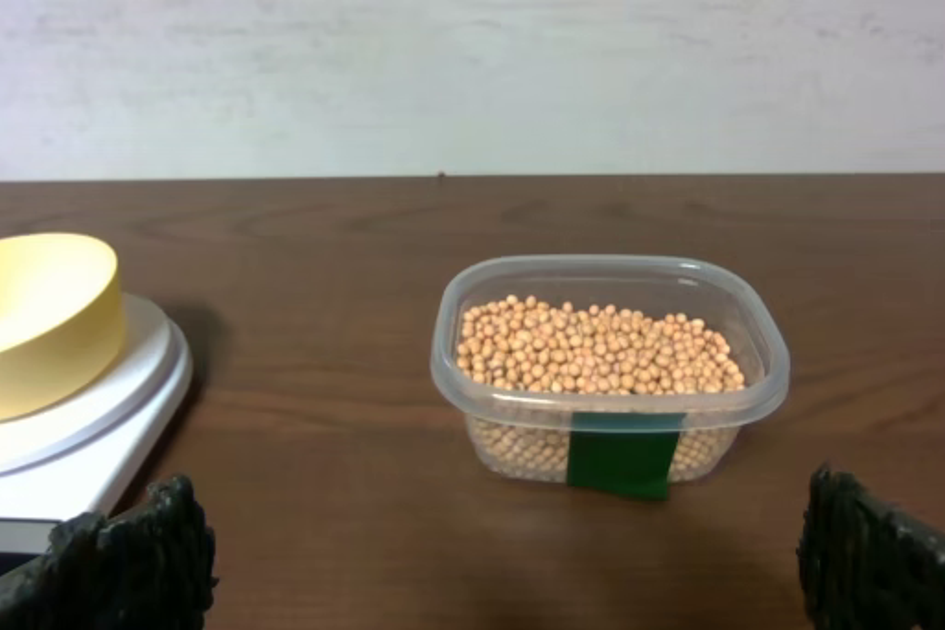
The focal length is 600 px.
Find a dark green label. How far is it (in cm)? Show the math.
Pixel: (618, 459)
Endpoints: (570, 454), (671, 457)
Size in pixels = sqrt((671 - 570)^2 + (457 - 454)^2) = 101 px
Real size: about 4.6 cm
Depth = focal length * real size / size in pixels = 600 * 4.6 / 101 = 27.3 cm
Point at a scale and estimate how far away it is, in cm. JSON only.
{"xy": [11, 476], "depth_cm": 28.1}
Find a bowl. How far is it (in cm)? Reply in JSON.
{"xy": [15, 297], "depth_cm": 33.1}
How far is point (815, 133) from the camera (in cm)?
57.5
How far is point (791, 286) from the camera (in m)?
0.431
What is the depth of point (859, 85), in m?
0.548
